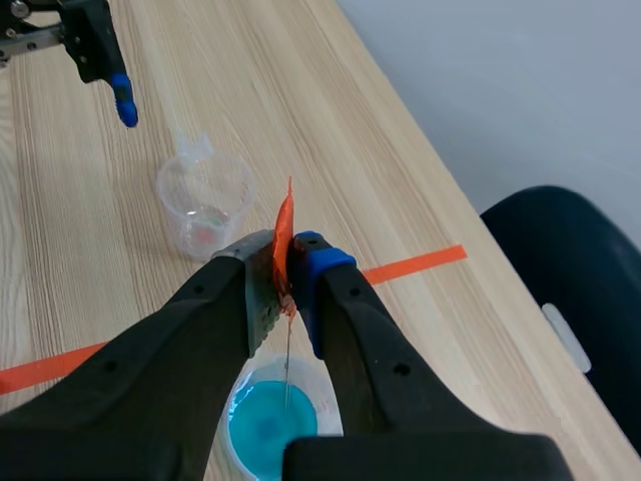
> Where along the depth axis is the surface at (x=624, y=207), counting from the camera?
I'd say 108.5 cm.
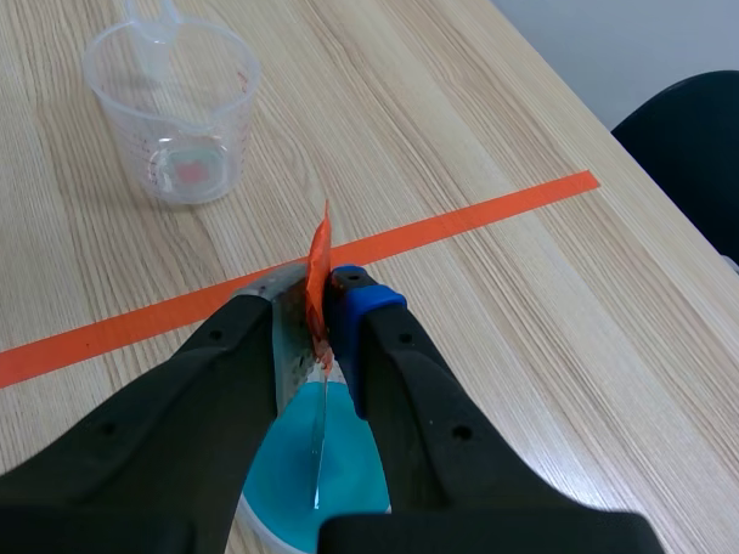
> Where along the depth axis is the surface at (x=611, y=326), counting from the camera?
I'd say 35.2 cm.
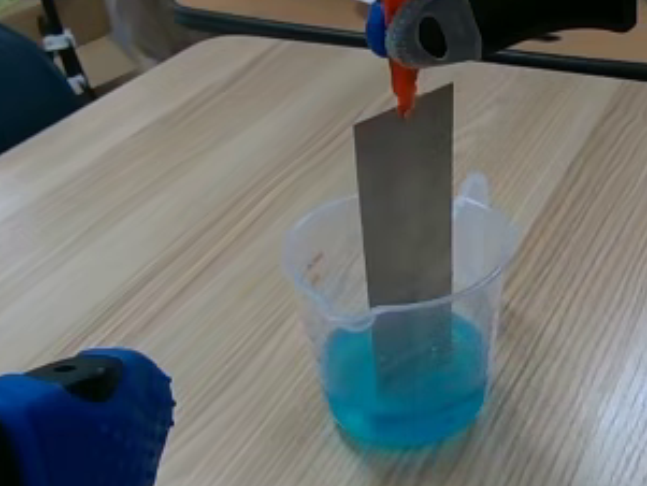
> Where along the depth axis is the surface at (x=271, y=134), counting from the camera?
I'd say 65.8 cm.
